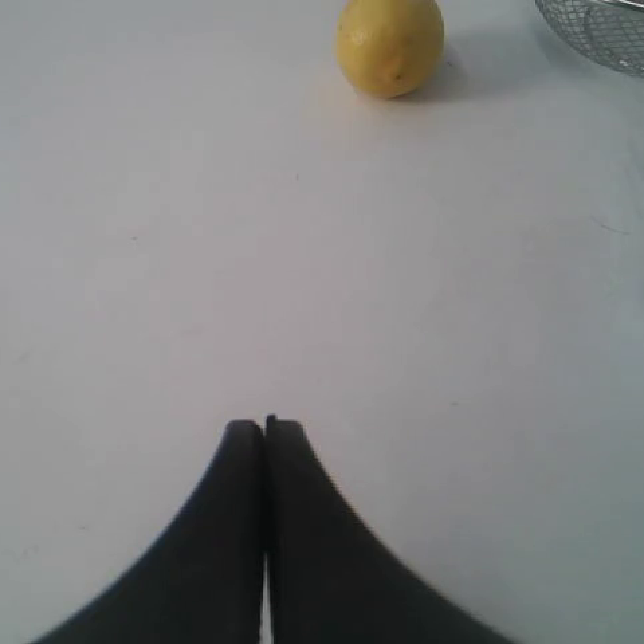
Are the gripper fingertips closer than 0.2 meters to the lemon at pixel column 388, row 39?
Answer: No
